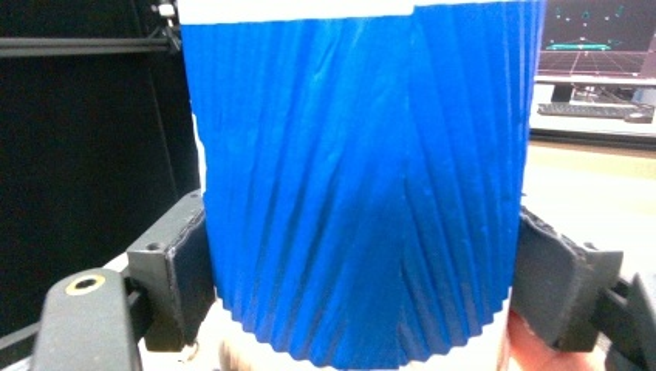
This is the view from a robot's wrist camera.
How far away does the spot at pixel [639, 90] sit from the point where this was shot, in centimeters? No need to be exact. Close to 137 centimeters.
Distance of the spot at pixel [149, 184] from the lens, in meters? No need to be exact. That's 1.12 meters.
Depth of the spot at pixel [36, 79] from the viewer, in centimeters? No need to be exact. It's roughly 81 centimeters from the lens.
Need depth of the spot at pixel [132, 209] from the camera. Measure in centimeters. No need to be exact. 108 centimeters, roughly.
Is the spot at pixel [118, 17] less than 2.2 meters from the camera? Yep.
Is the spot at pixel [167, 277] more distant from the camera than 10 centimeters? Nope.
